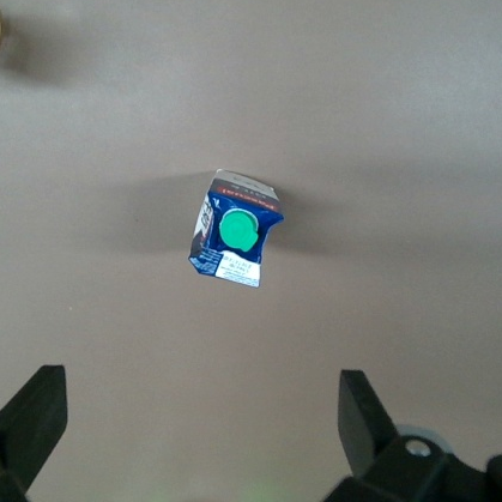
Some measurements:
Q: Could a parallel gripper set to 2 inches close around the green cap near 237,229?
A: yes
